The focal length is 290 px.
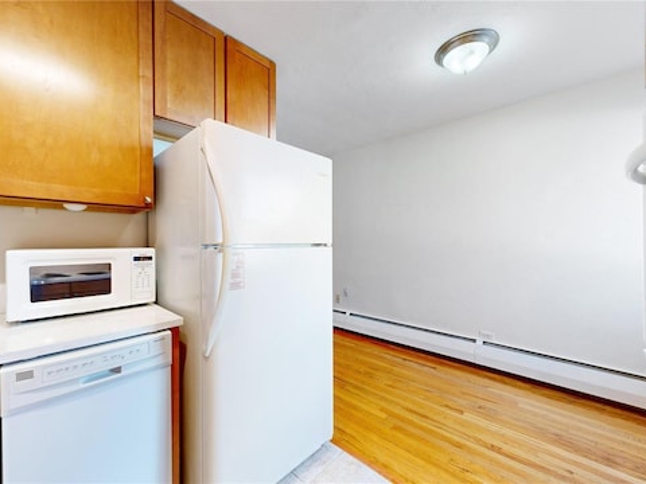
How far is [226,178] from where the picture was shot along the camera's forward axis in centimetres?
113

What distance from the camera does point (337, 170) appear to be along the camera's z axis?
4.00m

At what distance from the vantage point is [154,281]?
136cm

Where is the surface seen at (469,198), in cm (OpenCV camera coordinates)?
(138, -42, 286)

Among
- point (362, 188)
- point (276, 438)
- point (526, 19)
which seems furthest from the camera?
point (362, 188)

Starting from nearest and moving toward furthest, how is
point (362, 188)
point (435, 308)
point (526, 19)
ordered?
1. point (526, 19)
2. point (435, 308)
3. point (362, 188)

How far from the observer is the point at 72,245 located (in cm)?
138

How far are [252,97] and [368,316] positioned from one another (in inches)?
109

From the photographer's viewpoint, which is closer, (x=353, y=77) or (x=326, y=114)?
(x=353, y=77)

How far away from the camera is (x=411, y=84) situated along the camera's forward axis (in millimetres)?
2215

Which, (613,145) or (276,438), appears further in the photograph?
(613,145)

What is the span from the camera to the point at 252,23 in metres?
1.55

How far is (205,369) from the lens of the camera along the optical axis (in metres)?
1.11

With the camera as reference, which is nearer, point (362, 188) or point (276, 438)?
point (276, 438)

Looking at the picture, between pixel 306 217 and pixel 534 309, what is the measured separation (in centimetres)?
223

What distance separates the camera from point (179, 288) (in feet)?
4.14

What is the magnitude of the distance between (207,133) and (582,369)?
2964mm

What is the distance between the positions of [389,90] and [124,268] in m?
2.18

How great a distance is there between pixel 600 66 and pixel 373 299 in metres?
2.73

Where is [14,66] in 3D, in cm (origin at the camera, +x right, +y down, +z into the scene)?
(-111, -63, 100)

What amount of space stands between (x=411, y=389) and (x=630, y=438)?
1239 mm

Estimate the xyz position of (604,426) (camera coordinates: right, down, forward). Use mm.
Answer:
(1761, 1162, 1916)

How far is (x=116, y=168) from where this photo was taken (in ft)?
4.01
